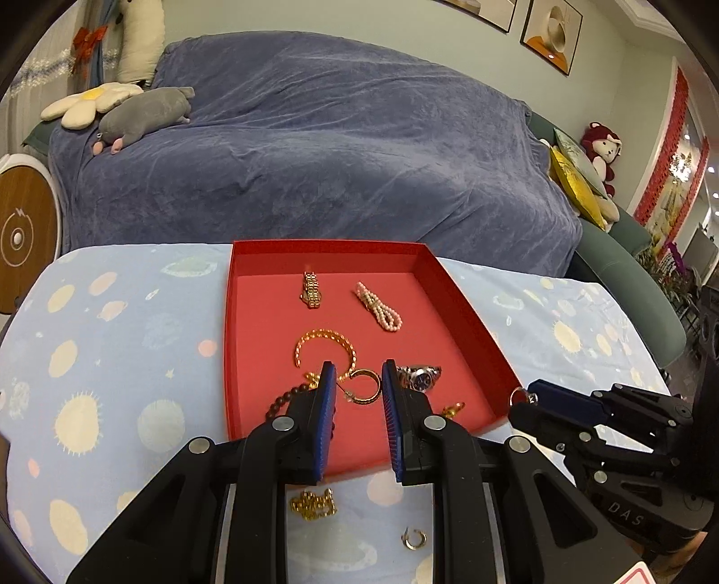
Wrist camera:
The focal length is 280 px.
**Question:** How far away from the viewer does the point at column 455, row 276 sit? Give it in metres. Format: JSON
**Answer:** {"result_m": 0.395}

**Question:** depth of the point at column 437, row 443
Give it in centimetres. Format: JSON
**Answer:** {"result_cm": 7.0}

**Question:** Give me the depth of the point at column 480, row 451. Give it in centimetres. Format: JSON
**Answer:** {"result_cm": 6.9}

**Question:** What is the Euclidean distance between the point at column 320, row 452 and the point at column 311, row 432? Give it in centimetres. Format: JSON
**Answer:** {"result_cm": 0.7}

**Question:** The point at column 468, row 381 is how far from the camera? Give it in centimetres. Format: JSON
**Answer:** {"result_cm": 26.8}

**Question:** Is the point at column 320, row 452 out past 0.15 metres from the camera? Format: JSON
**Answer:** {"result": false}

